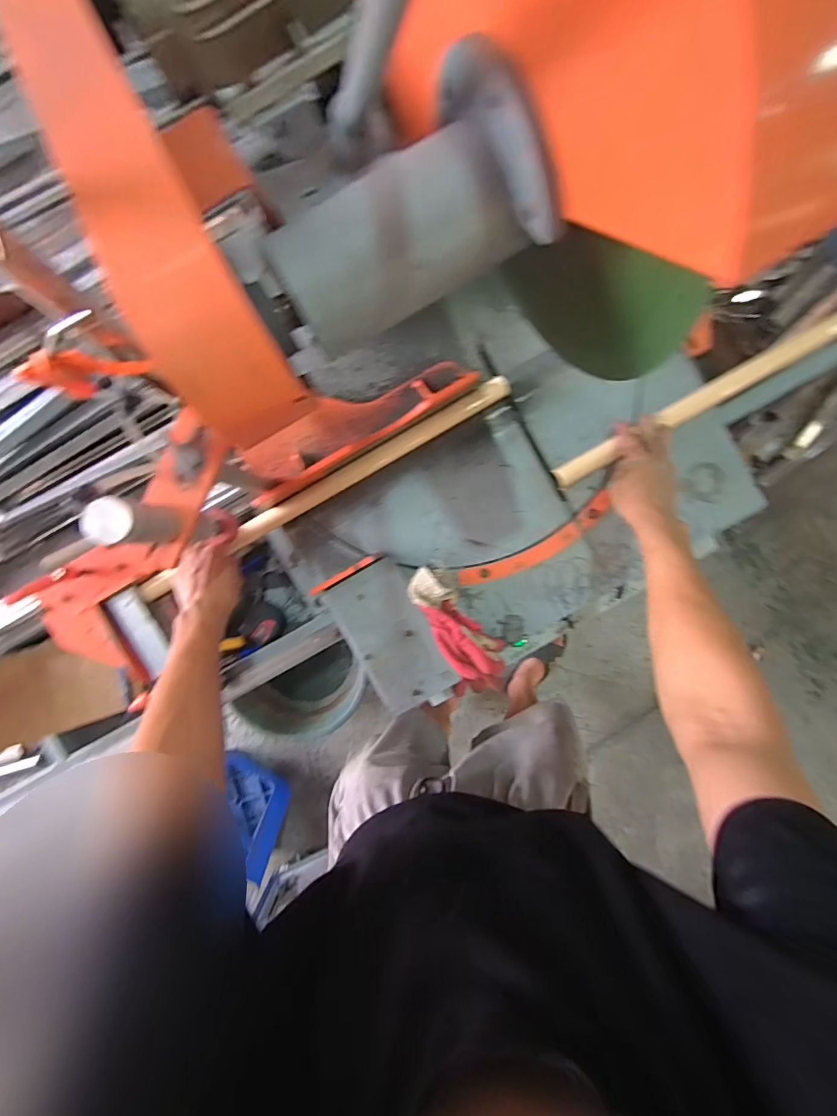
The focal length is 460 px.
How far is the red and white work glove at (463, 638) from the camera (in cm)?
64.5
